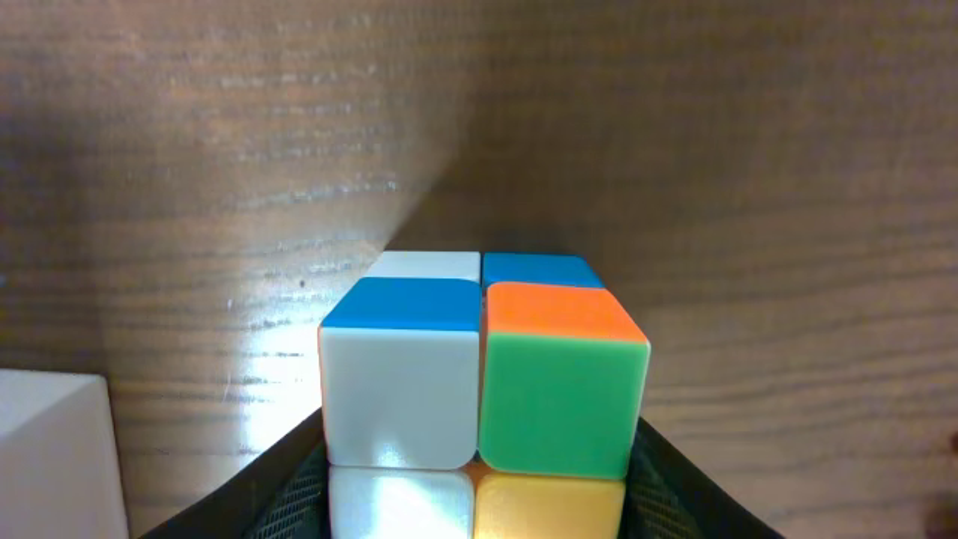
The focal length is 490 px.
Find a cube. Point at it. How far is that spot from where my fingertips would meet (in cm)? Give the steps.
Where the fingertips would meet: pixel (473, 445), depth ≈ 9.5 cm
Cube: pixel (566, 343), depth ≈ 7.2 cm
Forward = object depth - fingertip depth = 7.2 - 9.5 = -2.3 cm
Right of the fingertips ≈ 1.4 cm
Down from the fingertips ≈ -2.4 cm
Straight-line distance = √(forward² + right² + down²) = √((-2.3)² + 1.4² + (-2.4)²) = 3.6 cm
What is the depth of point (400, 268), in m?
0.104
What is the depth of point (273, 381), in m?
0.132
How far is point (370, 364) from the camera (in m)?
0.073
